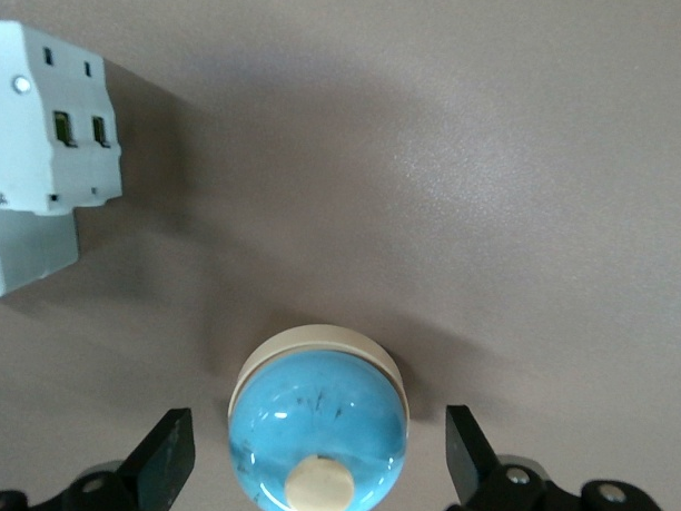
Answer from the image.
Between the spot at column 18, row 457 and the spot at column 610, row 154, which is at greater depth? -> The spot at column 18, row 457 is the more distant one.
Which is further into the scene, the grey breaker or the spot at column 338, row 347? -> My answer is the spot at column 338, row 347.
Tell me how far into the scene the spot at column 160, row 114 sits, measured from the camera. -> About 0.134m from the camera.
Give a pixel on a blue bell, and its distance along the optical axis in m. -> column 318, row 425, 0.123m
